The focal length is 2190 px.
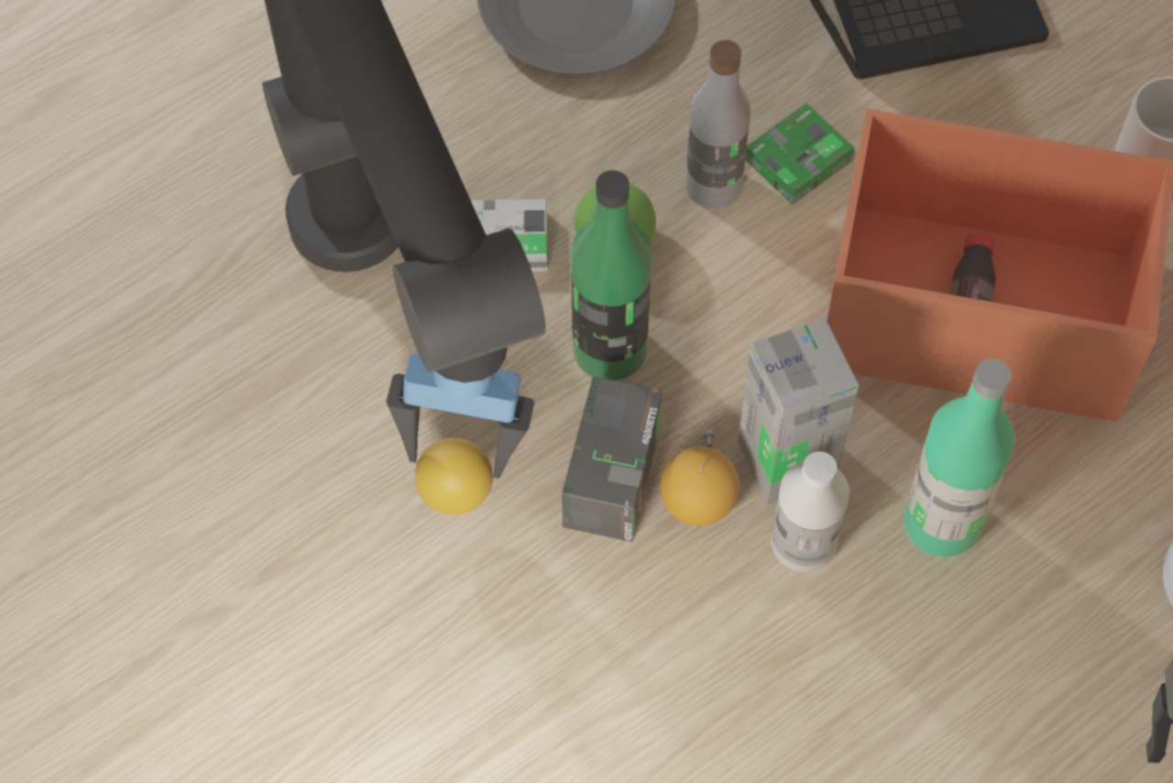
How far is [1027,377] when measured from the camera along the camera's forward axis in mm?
2134

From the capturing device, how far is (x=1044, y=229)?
2.249m

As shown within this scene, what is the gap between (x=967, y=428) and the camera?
191.5 centimetres

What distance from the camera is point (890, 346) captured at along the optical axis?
2.136 metres

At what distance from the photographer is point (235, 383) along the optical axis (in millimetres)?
2196

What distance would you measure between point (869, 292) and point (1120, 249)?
348mm

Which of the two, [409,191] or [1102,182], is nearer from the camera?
[409,191]

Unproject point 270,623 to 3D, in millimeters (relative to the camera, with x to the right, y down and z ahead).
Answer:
(-299, 219, 2077)

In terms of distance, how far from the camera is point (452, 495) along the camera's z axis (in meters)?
2.030

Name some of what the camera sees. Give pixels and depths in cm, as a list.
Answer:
- bottle [961, 466]: 194.0 cm

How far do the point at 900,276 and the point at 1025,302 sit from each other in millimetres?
128

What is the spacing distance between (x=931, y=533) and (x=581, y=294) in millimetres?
399

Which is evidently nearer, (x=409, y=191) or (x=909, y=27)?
(x=409, y=191)

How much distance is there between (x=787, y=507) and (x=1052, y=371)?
31.4 centimetres

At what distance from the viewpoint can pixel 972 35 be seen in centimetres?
237.9

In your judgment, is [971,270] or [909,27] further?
[909,27]

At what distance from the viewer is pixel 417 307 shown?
178.9 cm

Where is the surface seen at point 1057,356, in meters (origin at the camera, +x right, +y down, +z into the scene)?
(0.448, -0.034, 2.087)
